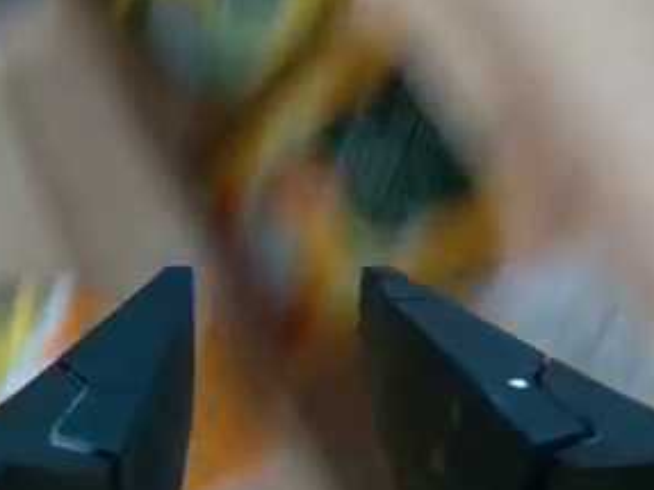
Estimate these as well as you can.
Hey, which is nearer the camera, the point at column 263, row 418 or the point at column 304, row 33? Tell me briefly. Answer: The point at column 304, row 33 is in front.
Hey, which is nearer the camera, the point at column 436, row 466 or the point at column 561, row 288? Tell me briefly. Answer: The point at column 436, row 466 is in front.
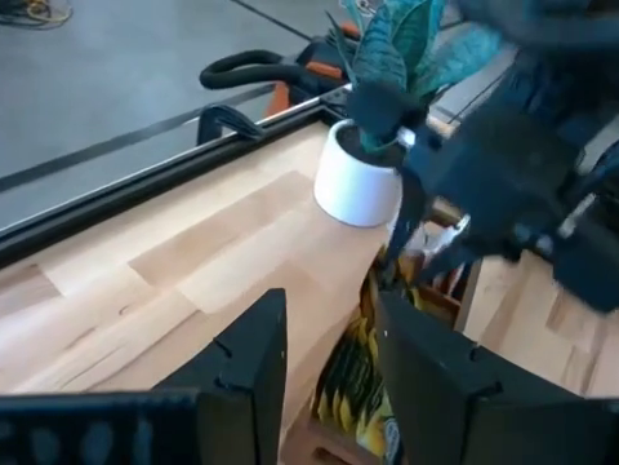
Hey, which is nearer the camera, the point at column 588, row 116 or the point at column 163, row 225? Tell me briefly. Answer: The point at column 588, row 116 is in front.
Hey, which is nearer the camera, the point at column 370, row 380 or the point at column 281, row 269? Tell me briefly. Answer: The point at column 370, row 380 is in front.
